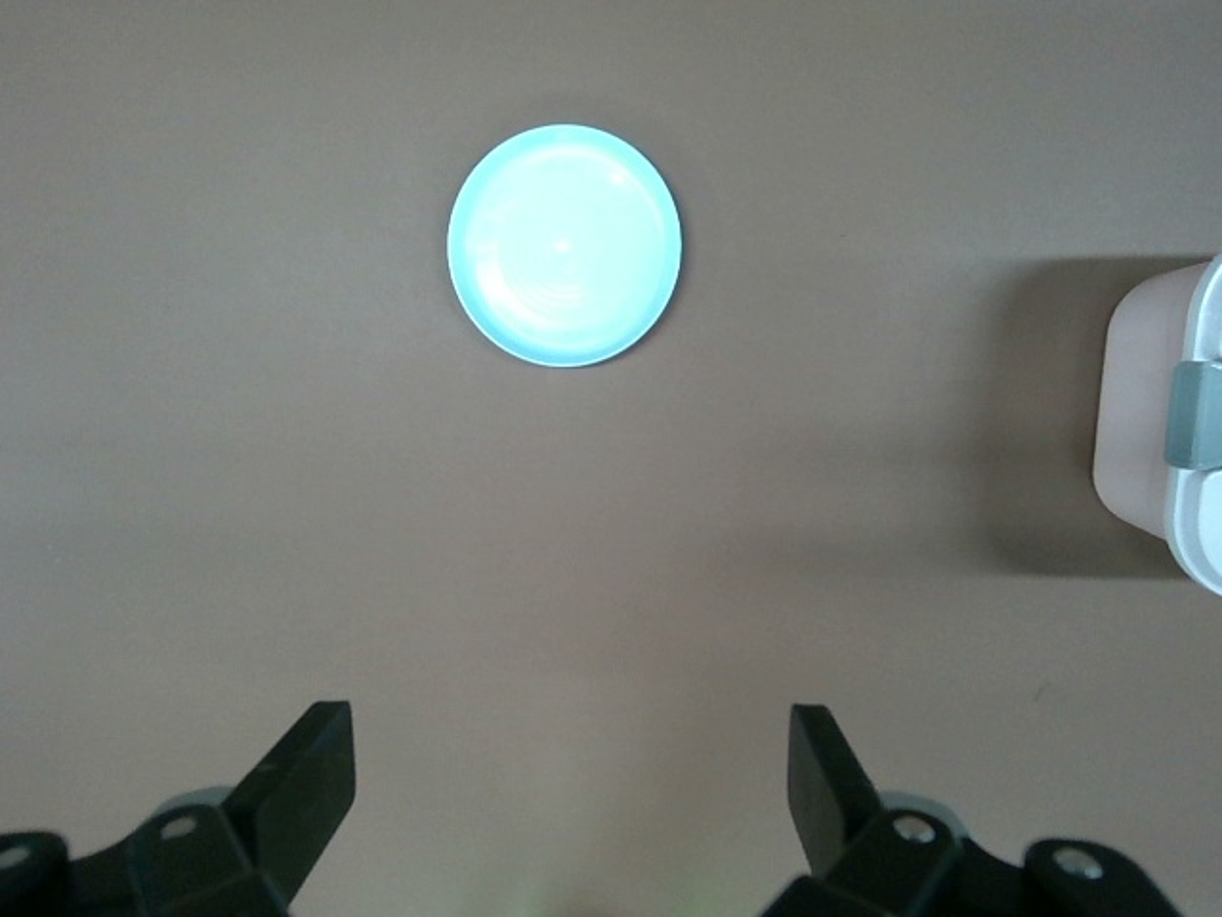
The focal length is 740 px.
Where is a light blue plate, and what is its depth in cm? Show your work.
Position in the image: (566, 243)
Opposite edges: (564, 125), (564, 365)
Span in the image = 365 − 125 = 240 px
Physical span ≈ 18.5 cm
Depth = focal length × physical span ÷ span in the image = 740 × 18.5 ÷ 240 = 57.0 cm
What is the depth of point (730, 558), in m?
0.630
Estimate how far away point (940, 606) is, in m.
0.625
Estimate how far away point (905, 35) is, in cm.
56.0
